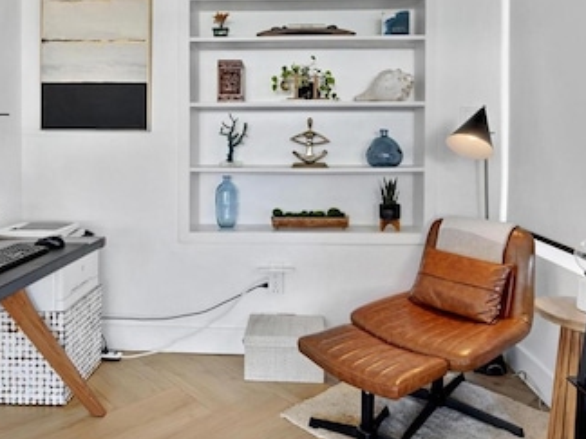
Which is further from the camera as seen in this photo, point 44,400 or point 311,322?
point 311,322

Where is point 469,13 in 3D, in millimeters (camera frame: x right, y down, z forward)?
(991, -1173, 2914)

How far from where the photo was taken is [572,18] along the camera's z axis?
2.26 metres

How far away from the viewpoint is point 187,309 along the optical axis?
10.1 ft

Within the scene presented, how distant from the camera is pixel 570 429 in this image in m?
1.96

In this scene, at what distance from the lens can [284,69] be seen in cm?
313

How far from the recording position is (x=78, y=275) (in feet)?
8.50

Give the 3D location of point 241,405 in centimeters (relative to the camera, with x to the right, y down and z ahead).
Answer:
(-25, 86, 254)

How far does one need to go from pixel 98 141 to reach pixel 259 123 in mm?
972

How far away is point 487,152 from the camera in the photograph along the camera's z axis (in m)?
2.63

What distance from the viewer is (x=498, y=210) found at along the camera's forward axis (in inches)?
122

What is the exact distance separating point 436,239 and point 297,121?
3.66ft

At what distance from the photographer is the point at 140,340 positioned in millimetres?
3079

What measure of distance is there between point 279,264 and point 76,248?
1180 millimetres

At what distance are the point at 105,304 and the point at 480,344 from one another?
205 centimetres

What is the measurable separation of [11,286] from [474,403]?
2078 millimetres

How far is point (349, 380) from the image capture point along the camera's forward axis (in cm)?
200

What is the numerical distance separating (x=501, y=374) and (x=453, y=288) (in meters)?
0.79

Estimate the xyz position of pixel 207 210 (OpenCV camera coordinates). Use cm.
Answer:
(-55, -7, 327)

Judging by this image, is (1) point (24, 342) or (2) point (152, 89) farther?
(2) point (152, 89)
